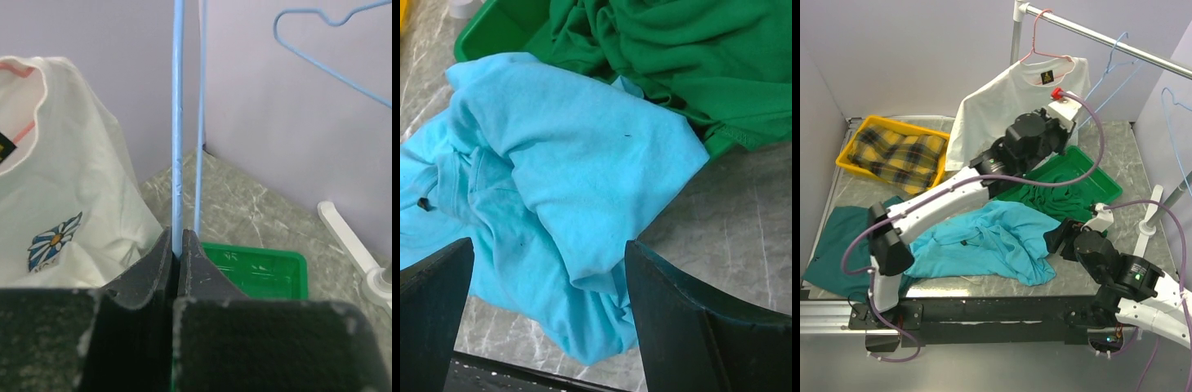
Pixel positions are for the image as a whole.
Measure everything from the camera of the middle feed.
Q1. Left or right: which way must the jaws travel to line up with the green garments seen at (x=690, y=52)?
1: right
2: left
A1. 1

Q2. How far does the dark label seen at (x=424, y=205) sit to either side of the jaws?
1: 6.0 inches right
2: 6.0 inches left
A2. 2

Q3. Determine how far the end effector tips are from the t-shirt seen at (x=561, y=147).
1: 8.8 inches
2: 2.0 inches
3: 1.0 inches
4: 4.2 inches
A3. 4

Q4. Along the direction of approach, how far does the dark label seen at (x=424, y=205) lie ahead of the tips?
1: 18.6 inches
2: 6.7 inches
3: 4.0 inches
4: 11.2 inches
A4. 2

